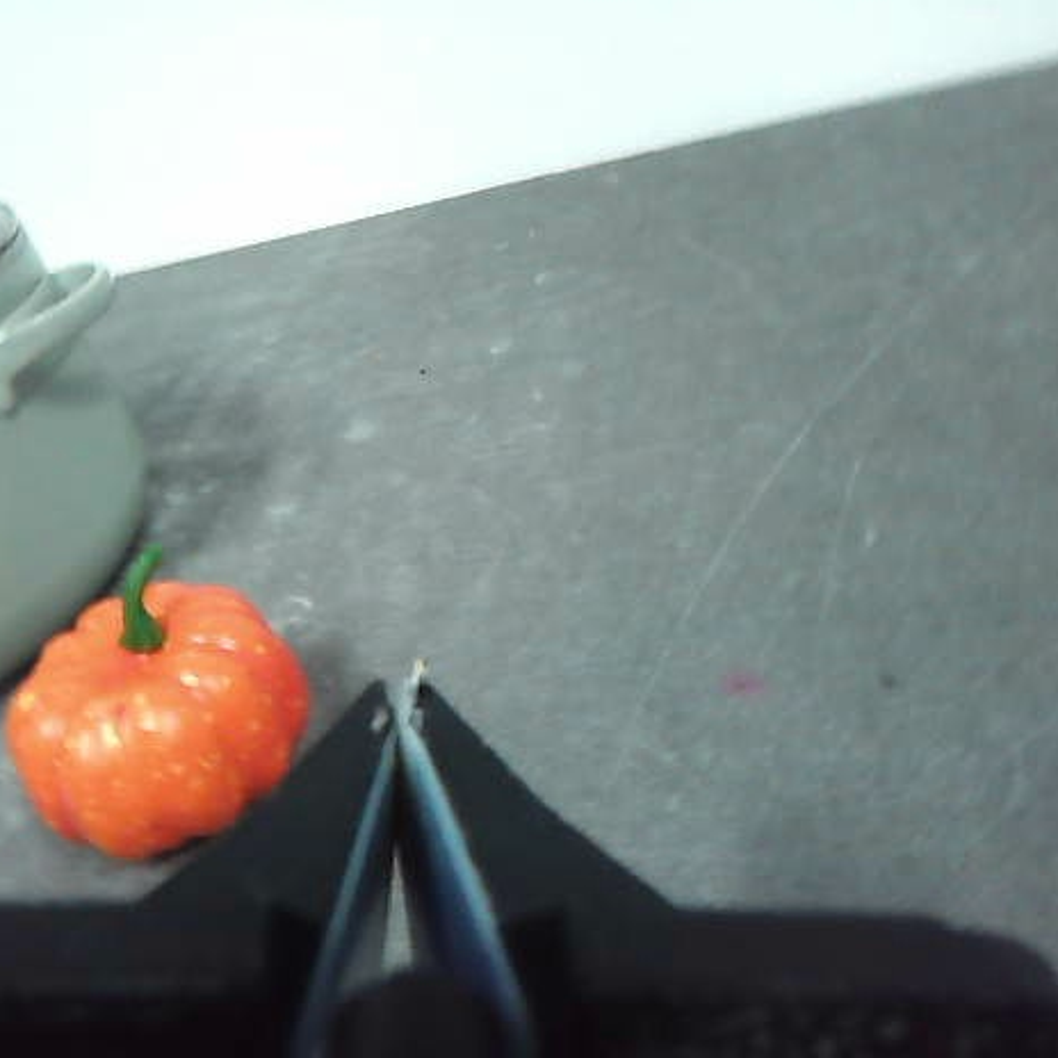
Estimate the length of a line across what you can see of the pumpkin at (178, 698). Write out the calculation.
True size: about 8.1 cm
Endpoints: (47, 824), (263, 618)
Size in pixels = sqrt((263 - 47)^2 + (824 - 618)^2) = 298 px
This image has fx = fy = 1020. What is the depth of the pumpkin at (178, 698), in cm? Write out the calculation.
Depth = focal length * true size / size in pixels = 1020 * 8.1 / 298 = 27.7 cm
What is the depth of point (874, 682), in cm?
27.7
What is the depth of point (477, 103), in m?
0.727
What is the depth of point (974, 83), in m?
0.630
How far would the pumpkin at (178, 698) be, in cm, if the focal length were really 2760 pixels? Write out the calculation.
Depth = focal length * true size / size in pixels = 2760 * 8.1 / 298 = 75.0 cm
